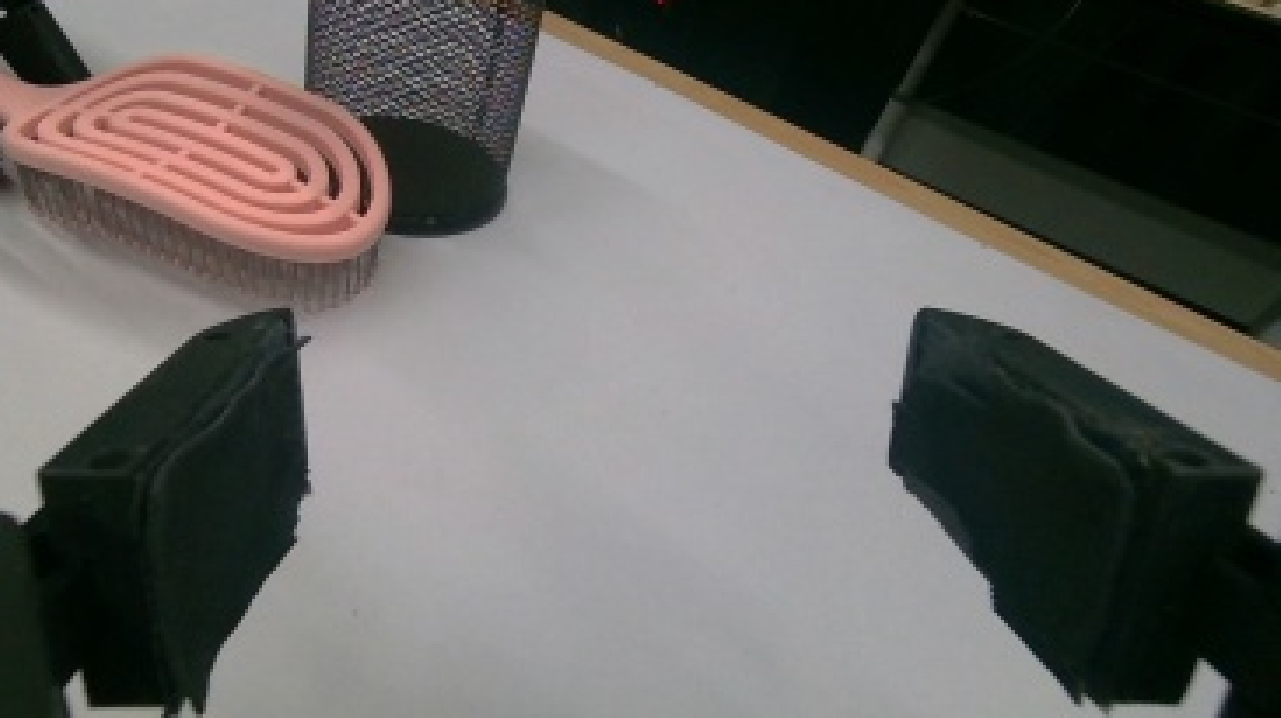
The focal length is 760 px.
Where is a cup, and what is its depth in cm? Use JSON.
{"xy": [432, 43], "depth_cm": 23.5}
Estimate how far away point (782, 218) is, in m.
0.357
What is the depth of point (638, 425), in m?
0.227
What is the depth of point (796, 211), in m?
0.367
